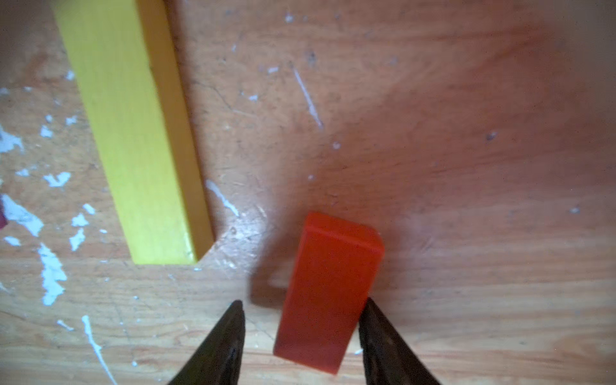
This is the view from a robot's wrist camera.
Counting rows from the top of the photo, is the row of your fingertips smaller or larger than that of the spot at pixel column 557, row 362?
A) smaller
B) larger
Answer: A)
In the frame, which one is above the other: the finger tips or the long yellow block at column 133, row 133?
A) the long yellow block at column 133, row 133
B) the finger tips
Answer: A)
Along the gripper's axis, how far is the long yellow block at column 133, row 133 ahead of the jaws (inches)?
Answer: 0.5 in
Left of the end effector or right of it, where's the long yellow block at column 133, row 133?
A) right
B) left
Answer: B)
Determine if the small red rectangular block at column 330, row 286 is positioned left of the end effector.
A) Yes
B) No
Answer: B)
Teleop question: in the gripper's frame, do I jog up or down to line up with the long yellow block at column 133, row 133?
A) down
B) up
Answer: B)
